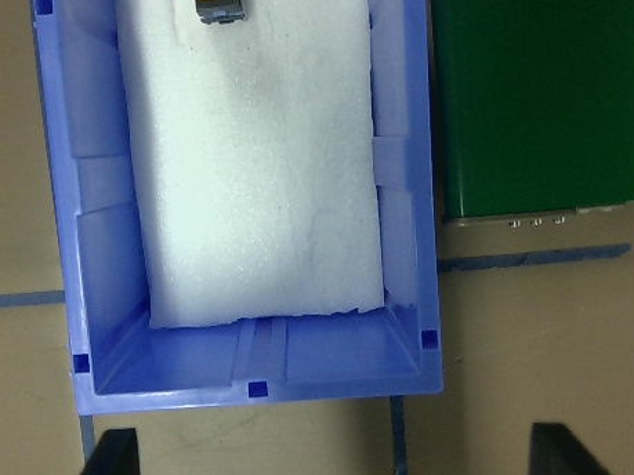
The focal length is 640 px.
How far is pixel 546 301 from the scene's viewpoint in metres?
0.494

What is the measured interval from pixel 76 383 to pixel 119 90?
0.636 feet

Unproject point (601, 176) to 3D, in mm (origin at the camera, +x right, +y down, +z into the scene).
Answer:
(177, -39, 409)

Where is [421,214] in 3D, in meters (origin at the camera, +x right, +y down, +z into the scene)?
(0.055, -0.012, 0.340)

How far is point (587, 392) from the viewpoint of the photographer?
505 millimetres

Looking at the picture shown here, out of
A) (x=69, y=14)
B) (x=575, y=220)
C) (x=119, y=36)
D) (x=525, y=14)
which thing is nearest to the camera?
(x=69, y=14)

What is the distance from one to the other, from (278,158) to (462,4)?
5.93 inches

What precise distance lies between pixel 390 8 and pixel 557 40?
0.112 m

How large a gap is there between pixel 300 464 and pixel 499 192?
0.843 ft

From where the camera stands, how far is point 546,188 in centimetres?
40.8

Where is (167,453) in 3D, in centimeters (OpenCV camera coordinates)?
(-11.5, 16.6, 49.3)

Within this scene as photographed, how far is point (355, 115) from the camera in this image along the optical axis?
1.426ft

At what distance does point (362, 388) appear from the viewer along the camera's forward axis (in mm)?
349

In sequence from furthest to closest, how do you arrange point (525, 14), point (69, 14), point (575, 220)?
point (575, 220) → point (525, 14) → point (69, 14)

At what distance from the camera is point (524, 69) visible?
0.398 meters

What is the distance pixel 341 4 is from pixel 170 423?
13.03 inches

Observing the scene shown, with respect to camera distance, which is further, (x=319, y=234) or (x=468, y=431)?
(x=468, y=431)

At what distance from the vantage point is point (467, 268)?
19.15 inches

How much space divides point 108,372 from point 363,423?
216 millimetres

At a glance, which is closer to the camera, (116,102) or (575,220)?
(116,102)

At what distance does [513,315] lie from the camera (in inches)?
19.43

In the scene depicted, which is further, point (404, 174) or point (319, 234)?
point (319, 234)

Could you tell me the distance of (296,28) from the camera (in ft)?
1.394
